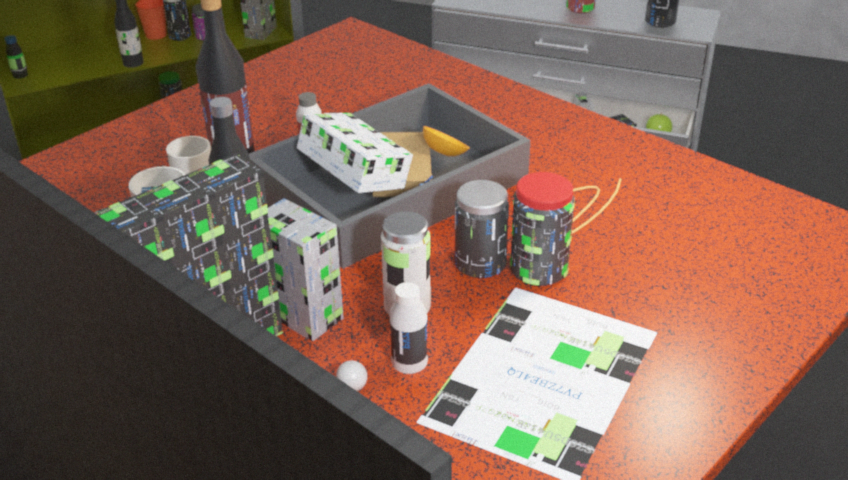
<question>What's the z-distance of the box near <305, 269> from the camera?
[A] 4.3ft
[B] 2.7ft</question>
<answer>A</answer>
<question>What's the z-distance of the bowl near <443, 143> from the camera?
[A] 8.7ft
[B] 14.2ft
[C] 5.4ft</question>
<answer>C</answer>
<question>What's the z-distance of the jar near <541, 228> from the camera?
[A] 7.3ft
[B] 4.6ft</question>
<answer>B</answer>
<question>What's the z-distance of the surface at <486, 356> from the camera?
[A] 9.0ft
[B] 6.3ft
[C] 4.4ft</question>
<answer>C</answer>
<question>What's the z-distance of the surface at <335, 149> from the camera?
[A] 2.4ft
[B] 1.2ft
[C] 10.9ft
[D] 5.2ft</question>
<answer>D</answer>
<question>What's the z-distance of the surface at <399, 11> from the camera?
[A] 4.3ft
[B] 13.2ft
[C] 2.5ft
[D] 7.6ft</question>
<answer>B</answer>
<question>Of the two, the surface at <132, 129> and the surface at <730, 389>, which is closest to the camera?
[A] the surface at <730, 389>
[B] the surface at <132, 129></question>
<answer>A</answer>
<question>Checking: how far is the surface at <436, 447> from my camera right now?
[A] 2.2ft
[B] 1.3ft</question>
<answer>A</answer>
